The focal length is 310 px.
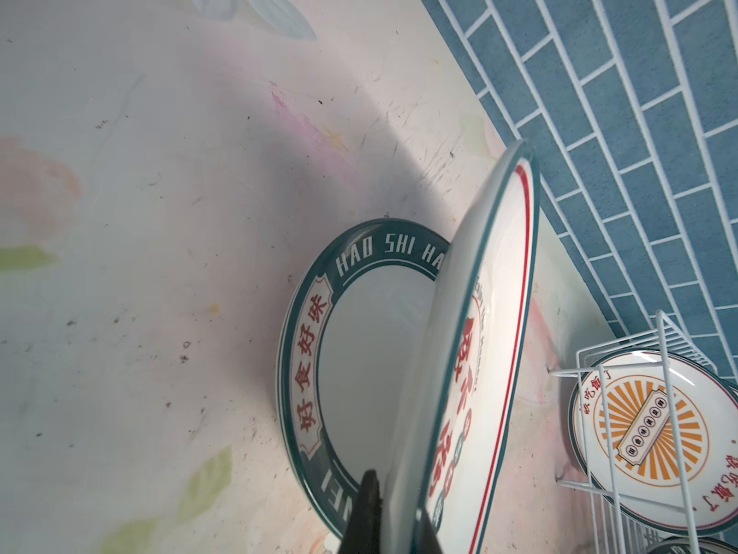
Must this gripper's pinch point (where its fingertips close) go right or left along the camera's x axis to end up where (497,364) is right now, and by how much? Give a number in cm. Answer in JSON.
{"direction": "right", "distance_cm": 7.7}

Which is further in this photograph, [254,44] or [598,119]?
[598,119]

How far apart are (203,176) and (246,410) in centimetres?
12.0

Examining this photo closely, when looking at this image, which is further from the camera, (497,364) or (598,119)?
(598,119)

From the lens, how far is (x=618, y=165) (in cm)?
40.9

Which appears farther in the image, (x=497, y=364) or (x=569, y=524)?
(x=569, y=524)

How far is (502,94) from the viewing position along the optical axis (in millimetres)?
423

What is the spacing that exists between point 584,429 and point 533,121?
0.37 m

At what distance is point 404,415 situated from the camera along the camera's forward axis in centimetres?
6.8

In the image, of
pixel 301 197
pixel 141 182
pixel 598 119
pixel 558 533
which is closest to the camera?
pixel 141 182

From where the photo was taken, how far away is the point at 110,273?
14.5cm

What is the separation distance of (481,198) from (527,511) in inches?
12.77

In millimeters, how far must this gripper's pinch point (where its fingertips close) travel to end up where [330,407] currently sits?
98

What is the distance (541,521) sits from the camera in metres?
0.29

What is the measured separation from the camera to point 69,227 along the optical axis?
0.14m

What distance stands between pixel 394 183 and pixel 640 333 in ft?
1.88

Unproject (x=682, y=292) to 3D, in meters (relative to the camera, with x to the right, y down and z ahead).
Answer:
(0.507, 0.023, 0.472)

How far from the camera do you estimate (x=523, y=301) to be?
7.60 inches

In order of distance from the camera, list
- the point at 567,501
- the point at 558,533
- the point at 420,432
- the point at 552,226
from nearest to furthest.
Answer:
the point at 420,432, the point at 558,533, the point at 567,501, the point at 552,226

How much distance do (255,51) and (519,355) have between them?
0.26 m

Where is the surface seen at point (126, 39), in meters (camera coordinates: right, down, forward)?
(-0.123, -0.113, 0.176)

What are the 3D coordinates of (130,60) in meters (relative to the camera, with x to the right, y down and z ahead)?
(-0.120, -0.102, 0.174)

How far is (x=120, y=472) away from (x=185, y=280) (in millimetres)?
81

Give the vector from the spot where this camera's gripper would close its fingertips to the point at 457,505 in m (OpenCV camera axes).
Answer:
(0.043, 0.055, 0.065)

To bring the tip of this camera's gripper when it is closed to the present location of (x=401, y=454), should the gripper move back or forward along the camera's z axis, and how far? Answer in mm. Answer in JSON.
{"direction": "back", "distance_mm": 25}

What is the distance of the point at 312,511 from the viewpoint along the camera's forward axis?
0.17 m

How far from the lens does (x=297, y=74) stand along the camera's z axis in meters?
0.24
